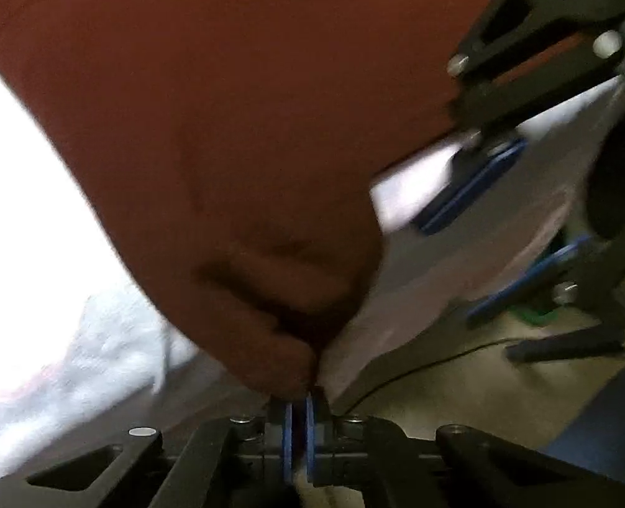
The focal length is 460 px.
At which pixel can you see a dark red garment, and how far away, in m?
(207, 90), 0.201 m

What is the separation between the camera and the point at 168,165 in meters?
0.19

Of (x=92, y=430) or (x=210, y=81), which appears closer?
(x=92, y=430)

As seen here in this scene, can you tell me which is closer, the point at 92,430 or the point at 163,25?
the point at 92,430

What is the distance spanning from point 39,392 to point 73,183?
96 mm

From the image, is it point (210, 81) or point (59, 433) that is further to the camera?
point (210, 81)

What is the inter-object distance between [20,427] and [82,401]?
1.32 inches

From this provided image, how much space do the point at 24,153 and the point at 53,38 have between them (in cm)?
7.3

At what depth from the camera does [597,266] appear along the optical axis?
14.6cm

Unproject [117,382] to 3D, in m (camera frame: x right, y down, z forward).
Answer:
(-0.079, 0.051, 0.169)

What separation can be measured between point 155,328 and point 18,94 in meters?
0.16

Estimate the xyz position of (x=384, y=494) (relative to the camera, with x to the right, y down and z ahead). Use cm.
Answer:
(1.2, 4.1, 7.1)

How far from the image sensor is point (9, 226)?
18.4 cm

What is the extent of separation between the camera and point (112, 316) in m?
0.18

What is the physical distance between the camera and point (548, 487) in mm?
64

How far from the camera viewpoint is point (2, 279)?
0.18 metres

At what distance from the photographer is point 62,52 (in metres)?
0.21

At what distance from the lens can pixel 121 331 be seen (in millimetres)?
175
